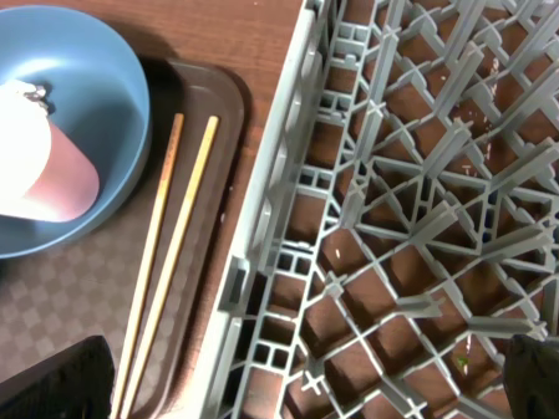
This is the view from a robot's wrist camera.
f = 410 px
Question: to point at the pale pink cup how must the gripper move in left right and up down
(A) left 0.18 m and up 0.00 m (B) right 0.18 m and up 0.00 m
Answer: A

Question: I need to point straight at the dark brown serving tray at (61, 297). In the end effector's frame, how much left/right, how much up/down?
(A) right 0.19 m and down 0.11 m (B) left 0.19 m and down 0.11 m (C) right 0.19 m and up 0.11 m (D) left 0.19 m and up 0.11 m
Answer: B

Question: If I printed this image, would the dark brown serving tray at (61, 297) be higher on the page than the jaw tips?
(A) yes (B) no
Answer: A

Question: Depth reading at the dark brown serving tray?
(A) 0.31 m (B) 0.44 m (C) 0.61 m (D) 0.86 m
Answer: A

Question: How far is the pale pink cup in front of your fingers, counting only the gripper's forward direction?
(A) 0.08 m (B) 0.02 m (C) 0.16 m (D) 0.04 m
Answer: C

